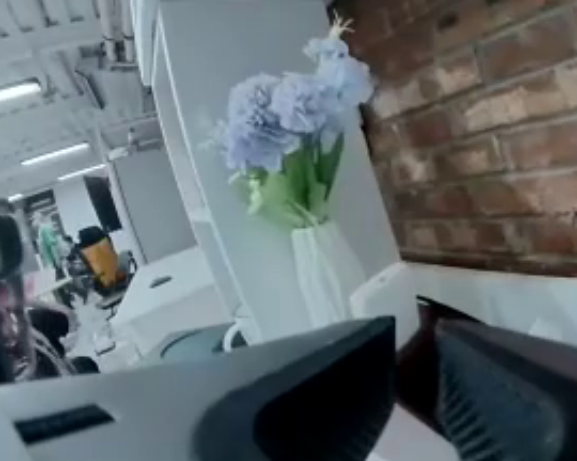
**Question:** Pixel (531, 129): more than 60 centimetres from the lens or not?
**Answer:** nope

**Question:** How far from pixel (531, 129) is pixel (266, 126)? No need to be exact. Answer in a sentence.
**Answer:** The actual distance between pixel (266, 126) and pixel (531, 129) is close to 29 centimetres.

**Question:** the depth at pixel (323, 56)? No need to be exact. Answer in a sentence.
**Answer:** Pixel (323, 56) sits 22 centimetres from the camera.

